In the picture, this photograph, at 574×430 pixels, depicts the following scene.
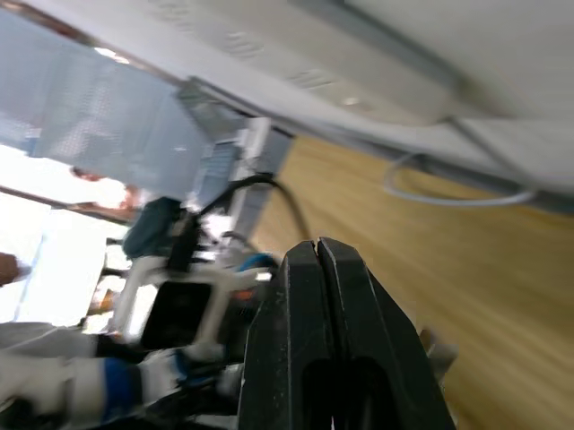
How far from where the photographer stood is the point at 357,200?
0.495 metres

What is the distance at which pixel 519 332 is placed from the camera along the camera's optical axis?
274 mm

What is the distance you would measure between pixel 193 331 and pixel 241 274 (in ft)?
0.155

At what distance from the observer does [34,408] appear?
31.4 centimetres

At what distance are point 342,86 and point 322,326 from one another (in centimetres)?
16.3

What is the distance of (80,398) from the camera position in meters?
0.334

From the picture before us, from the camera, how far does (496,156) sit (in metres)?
0.297

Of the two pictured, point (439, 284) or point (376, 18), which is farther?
point (439, 284)

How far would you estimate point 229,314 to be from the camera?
21.9 cm

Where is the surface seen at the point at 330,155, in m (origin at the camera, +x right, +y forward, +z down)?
(0.075, 0.601, -0.105)

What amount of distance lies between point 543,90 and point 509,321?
19.5 centimetres

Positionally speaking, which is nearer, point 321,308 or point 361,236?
point 321,308

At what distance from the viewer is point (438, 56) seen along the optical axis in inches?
6.94

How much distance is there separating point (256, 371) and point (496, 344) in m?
0.298

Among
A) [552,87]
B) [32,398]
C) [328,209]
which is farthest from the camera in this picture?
[328,209]

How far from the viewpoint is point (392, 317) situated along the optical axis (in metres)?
0.067

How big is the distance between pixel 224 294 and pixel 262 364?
16.2 cm

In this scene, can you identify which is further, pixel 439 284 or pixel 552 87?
pixel 439 284

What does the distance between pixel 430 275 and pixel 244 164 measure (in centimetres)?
72.4

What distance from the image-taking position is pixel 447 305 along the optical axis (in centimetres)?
33.2

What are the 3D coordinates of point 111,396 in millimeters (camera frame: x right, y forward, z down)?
(-175, 347, 179)

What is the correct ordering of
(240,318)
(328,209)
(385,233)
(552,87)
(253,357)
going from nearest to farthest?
(253,357) < (552,87) < (240,318) < (385,233) < (328,209)

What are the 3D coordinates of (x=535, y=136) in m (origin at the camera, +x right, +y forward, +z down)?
(0.158, 0.218, -0.051)
